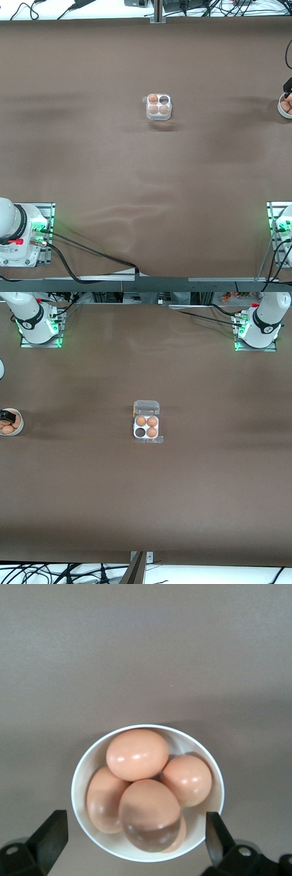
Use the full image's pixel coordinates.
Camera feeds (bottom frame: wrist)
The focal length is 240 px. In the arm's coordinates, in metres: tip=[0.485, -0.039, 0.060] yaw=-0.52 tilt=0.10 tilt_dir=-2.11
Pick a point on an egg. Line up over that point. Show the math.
Egg: pixel (148, 813)
Spot straight below the gripper: (138, 816)
Gap right in the picture ~ 0.007 m
Gap up in the picture ~ 0.006 m
Picture right, in the arm's axes = (cos(yaw), sin(yaw)) = (cos(-0.52), sin(-0.52)) = (0.868, -0.497)
Picture up, in the arm's axes = (-sin(yaw), cos(yaw)) = (0.497, 0.868)
Move = gap right * picture right + gap up * picture up = 0.007 * (0.868, -0.497) + 0.006 * (0.497, 0.868) = (0.009, 0.002) m
Goal = tip + move = (0.485, -0.039) + (0.009, 0.002) = (0.494, -0.037) m
Length of the move = sqrt(0.009**2 + 0.002**2) = 0.009 m
Already lined up (within 0.02 m)? 0.009 < 0.02, so yes
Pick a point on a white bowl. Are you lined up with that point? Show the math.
White bowl: pixel (83, 784)
Spot straight below the gripper: (138, 816)
Gap right in the picture ~ -0.048 m
Gap up in the picture ~ 0.009 m
Picture right, in the arm's axes = (cos(yaw), sin(yaw)) = (cos(-0.52), sin(-0.52)) = (0.868, -0.497)
Picture up, in the arm's axes = (-sin(yaw), cos(yaw)) = (0.497, 0.868)
Move = gap right * picture right + gap up * picture up = -0.048 * (0.868, -0.497) + 0.009 * (0.497, 0.868) = (-0.037, 0.032) m
Goal = tip + move = (0.485, -0.039) + (-0.037, 0.032) = (0.448, -0.007) m
Length of the move = sqrt((-0.037)**2 + 0.032**2) = 0.049 m
Lined up (within 0.02 m)? 0.049 >= 0.02, so no
